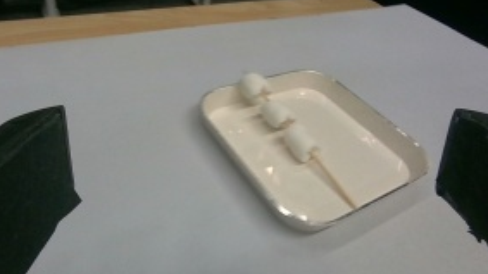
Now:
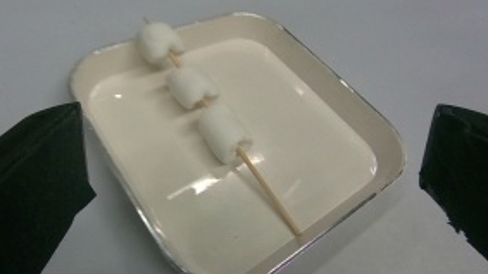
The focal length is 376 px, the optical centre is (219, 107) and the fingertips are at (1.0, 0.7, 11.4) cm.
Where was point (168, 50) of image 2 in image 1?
[261, 91]
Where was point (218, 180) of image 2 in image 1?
[299, 173]
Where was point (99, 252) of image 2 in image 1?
[228, 207]
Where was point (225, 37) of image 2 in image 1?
[294, 86]
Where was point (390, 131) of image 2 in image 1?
[416, 147]
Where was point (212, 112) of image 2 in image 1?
[293, 129]
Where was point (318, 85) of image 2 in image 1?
[362, 118]
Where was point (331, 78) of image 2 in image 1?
[372, 113]
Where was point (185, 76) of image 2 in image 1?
[274, 106]
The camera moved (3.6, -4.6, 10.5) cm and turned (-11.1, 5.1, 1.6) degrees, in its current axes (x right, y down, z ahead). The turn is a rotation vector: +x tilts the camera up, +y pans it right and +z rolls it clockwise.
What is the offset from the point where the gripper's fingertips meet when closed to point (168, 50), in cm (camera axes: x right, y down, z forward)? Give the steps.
In image 1: (261, 91)
Lens distortion: small
With the camera's turn undone = (261, 91) rotated by (11.1, -5.1, -1.6) degrees = (226, 16)
Shift in x = 226 - 168 = 58 px
Pixels from centre = 226 - 219 = 7 px
Depth = (focal length * move right - pixels from centre * move ahead) / shift = (376 * 3.6 - 7 * 10.5) / 58 = (1353.6 - 73.5) / 58 = 1280.1 / 58 = 22.1 cm
Right of the camera = (x - centre x) * depth / focal length = (168 - 219) * 22.1 / 376 = -3.0 cm
Down from the camera = (y - centre y) * depth / focal length = (50 - 107) * 22.1 / 376 = -3.4 cm
From the fingertips = (right, down, depth) - fingertips = (-3.0, -3.4, 22.1) - (1.0, 0.7, 11.4) = (-4.0, -4.1, 10.7) cm
Between the fingers? no
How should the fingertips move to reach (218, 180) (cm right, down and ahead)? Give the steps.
In image 1: (299, 173)
Lens distortion: small
With the camera's turn undone = (299, 173) rotated by (11.1, -5.1, -1.6) degrees = (264, 97)
Shift in y = 97 - 180 = -83 px
Pixels from centre = 97 - 107 = -10 px
Depth = (focal length * move down - pixels from centre * move ahead) / shift = (376 * (-4.6) - (-10) * 10.5) / (-83) = (-1729.6 - (-105)) / (-83) = -1624.6 / (-83) = 19.6 cm
Right of the camera = (x - centre x) * depth / focal length = (218 - 219) * 19.6 / 376 = -0.1 cm
Down from the camera = (y - centre y) * depth / focal length = (180 - 107) * 19.6 / 376 = 3.8 cm
From the fingertips = (right, down, depth) - fingertips = (-0.1, 3.8, 19.6) - (1.0, 0.7, 11.4) = (-1.1, 3.1, 8.2) cm
Between the fingers? no
